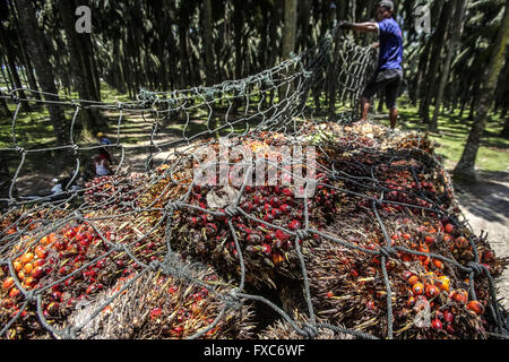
What's the biggest dimension of the purple t-shirt in feet? Round it. Just the number. 2
how far away is the purple t-shirt from the camera in this shot
Answer in feet. Round it. Just the number. 13
